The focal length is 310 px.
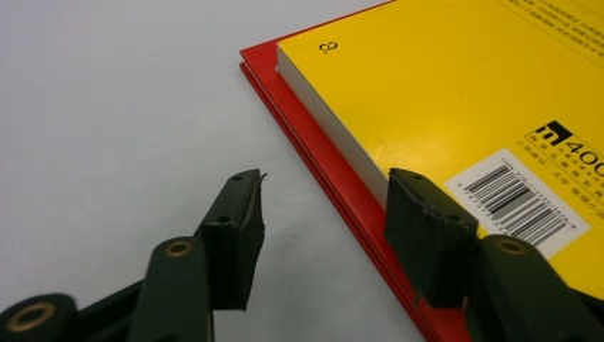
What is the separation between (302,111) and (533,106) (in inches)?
3.77

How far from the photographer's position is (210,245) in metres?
0.070

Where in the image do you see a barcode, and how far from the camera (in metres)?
(517, 200), 0.102 metres

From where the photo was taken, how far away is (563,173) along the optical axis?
0.108 meters

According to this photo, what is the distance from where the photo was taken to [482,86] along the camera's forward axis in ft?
0.427

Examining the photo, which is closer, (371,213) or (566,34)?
(371,213)

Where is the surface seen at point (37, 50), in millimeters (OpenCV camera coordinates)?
(-159, -73, 185)

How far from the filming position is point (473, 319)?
67mm

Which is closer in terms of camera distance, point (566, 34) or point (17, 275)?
point (17, 275)

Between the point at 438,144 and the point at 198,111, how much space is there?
0.381 ft

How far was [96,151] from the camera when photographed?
0.485ft

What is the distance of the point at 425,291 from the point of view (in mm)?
75

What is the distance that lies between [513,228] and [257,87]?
0.131 m

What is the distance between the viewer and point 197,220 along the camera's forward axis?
130 mm

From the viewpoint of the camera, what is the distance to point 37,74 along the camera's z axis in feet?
0.572

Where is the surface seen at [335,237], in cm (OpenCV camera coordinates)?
(1.3, 2.7, 12.5)

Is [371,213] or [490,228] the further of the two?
[371,213]
